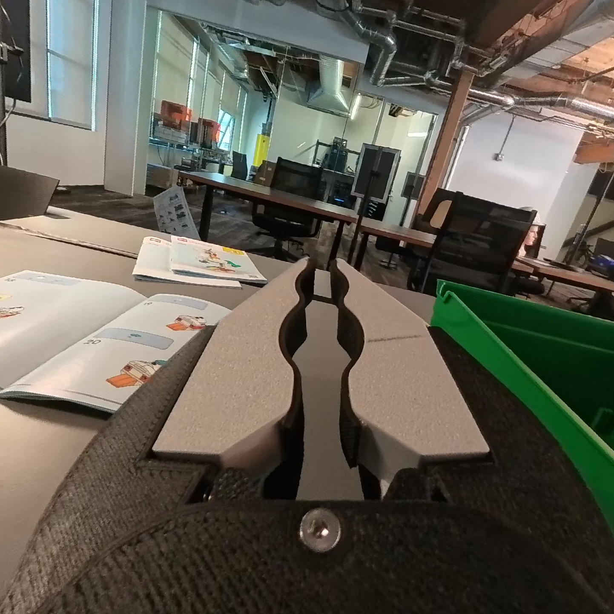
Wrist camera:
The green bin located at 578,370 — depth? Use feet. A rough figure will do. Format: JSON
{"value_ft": 1}

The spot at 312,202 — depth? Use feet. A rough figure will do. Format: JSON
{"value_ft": 8}

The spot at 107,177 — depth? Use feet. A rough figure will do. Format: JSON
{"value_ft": 16}

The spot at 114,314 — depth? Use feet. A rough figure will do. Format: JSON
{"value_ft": 1}

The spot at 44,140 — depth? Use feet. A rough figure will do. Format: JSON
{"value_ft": 13}

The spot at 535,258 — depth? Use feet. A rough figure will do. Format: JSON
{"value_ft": 9}

